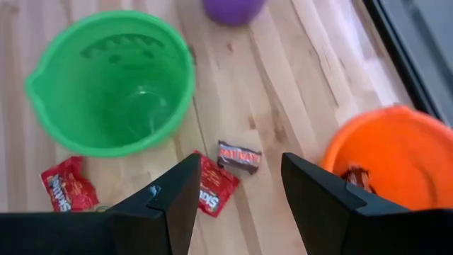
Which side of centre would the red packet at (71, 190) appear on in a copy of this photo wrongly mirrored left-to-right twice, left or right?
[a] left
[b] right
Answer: a
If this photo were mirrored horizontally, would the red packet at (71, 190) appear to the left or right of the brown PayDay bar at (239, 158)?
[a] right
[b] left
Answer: a
